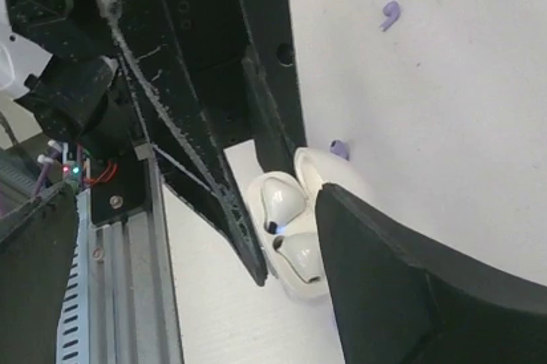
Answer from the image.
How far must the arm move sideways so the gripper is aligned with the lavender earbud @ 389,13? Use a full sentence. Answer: Measured sideways from the fingers, the position of the lavender earbud @ 389,13 is 18.7 centimeters to the right.
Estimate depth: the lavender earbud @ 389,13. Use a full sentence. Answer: In this image, the depth of the lavender earbud @ 389,13 is roughly 51.3 centimeters.
